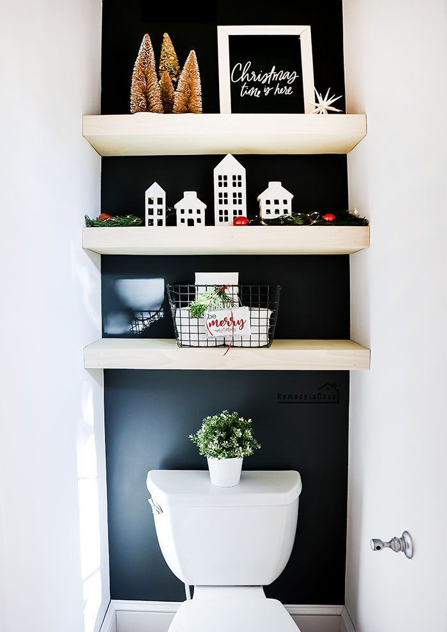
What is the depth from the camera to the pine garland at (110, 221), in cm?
144.6
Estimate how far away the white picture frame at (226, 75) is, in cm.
156.3
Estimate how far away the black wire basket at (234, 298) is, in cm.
148.7
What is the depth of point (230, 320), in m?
1.448
